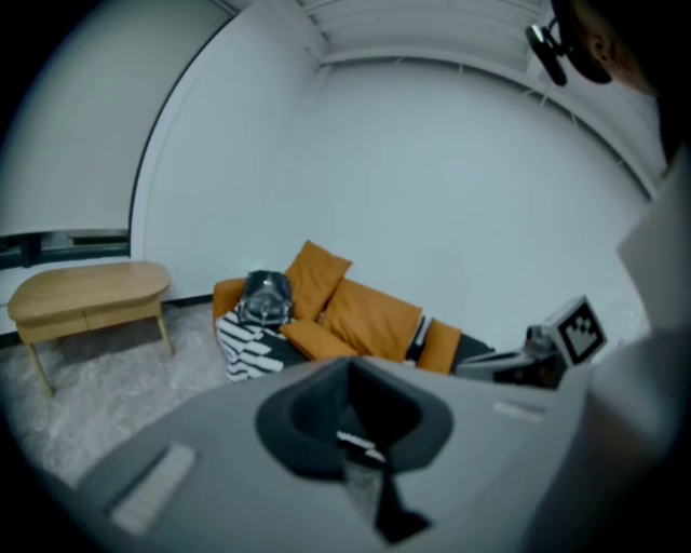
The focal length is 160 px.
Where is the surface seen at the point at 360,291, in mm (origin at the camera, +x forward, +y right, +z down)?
(933, 83, 82)

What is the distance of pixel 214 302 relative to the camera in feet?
2.31

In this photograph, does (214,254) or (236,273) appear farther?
(236,273)

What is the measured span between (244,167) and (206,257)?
775 millimetres

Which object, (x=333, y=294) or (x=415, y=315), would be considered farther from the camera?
(x=333, y=294)

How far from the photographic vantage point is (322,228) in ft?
3.80

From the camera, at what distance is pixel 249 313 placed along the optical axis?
0.72 metres

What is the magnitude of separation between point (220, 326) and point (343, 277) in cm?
76.1

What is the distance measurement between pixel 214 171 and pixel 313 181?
75.0cm

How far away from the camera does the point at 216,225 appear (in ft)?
3.41

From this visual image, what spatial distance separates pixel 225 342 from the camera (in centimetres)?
68.1

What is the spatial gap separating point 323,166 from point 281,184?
428 millimetres

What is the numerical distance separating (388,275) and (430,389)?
0.99 m

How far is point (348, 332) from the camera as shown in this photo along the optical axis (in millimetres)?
812

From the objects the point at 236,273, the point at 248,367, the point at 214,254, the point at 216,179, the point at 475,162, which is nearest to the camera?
the point at 248,367

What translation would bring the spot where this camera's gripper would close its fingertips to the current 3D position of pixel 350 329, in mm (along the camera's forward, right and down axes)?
(704, 15, 220)

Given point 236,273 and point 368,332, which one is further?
point 236,273

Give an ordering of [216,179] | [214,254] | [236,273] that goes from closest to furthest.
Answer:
1. [216,179]
2. [214,254]
3. [236,273]

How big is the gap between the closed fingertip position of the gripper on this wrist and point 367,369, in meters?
0.03

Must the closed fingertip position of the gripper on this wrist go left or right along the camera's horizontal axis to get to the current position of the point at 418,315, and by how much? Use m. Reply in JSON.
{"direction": "right", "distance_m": 0.403}

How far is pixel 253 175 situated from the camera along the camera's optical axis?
111.4cm

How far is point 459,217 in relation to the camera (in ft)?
2.69

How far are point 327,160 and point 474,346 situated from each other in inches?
64.31

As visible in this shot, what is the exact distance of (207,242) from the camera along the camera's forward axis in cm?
103.1

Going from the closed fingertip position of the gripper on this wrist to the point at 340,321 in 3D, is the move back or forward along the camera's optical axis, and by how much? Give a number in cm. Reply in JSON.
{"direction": "forward", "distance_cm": 72.3}

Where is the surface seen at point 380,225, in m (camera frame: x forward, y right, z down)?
(1.009, 0.224, -0.335)

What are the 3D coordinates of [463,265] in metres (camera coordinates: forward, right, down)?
(0.840, 0.698, -0.070)
